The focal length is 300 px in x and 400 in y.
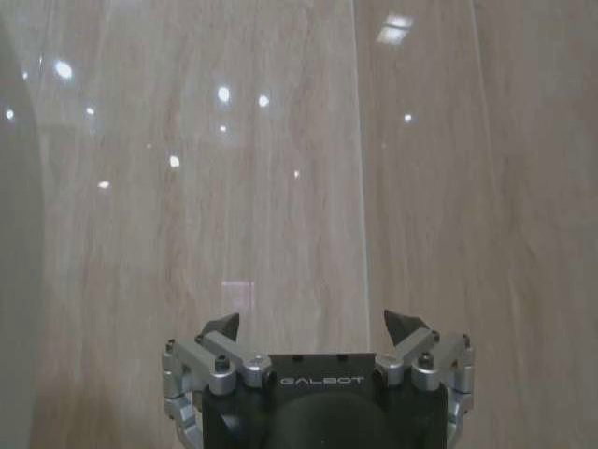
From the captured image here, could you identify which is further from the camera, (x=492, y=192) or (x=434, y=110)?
(x=434, y=110)

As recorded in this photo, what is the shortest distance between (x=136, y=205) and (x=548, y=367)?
0.439 m

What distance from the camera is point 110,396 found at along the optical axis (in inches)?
13.76

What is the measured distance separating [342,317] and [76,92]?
434 mm

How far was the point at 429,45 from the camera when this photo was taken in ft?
1.092

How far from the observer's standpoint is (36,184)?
1.236 ft

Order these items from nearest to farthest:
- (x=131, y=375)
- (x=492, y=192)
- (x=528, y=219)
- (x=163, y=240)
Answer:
(x=528, y=219) → (x=492, y=192) → (x=131, y=375) → (x=163, y=240)

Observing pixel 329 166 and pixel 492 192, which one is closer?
pixel 492 192

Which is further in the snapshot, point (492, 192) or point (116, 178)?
point (116, 178)

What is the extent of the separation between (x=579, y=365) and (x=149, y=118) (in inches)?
19.19

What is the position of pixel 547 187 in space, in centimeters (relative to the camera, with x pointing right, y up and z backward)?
(16.2, 2.3, -20.2)

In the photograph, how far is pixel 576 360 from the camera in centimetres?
18.1

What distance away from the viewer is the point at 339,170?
0.477 metres

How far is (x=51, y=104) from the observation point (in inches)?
15.73

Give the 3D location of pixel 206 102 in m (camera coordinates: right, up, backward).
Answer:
(-0.144, 0.146, -0.450)

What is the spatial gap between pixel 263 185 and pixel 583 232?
0.350m

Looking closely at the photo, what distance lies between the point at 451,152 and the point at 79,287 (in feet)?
1.422

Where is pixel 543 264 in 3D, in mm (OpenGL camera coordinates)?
(159, -15, -202)

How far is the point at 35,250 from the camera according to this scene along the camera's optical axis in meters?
0.362

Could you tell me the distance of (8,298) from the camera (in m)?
0.346

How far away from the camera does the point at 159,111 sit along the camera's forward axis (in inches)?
16.96

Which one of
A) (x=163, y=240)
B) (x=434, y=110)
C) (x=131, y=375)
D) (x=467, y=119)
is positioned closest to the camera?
(x=467, y=119)

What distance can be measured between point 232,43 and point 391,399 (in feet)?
1.562
